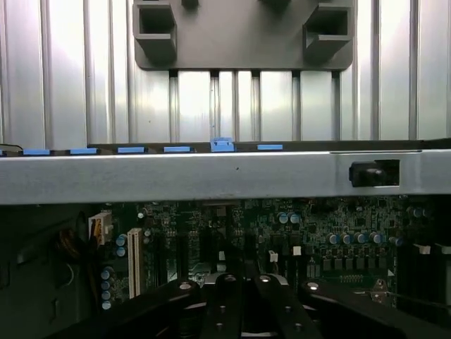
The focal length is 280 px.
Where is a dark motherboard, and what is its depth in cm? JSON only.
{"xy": [340, 240], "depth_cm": 25.5}
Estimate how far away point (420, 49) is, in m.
0.28
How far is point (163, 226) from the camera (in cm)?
25.0
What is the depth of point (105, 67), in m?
0.26
